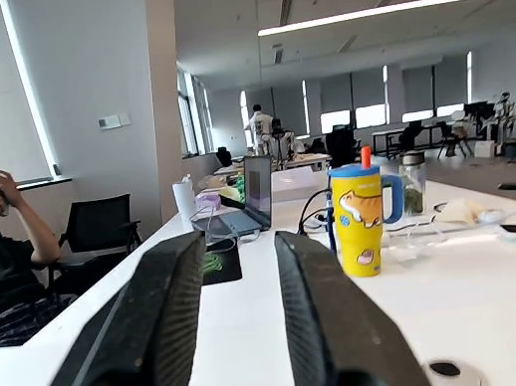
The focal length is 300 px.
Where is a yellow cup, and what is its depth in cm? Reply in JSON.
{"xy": [361, 213], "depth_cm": 53.7}
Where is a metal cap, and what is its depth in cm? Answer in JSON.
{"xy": [450, 373], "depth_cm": 32.5}
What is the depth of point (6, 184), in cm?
122.5
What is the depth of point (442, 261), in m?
0.573
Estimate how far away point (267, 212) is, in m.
0.994
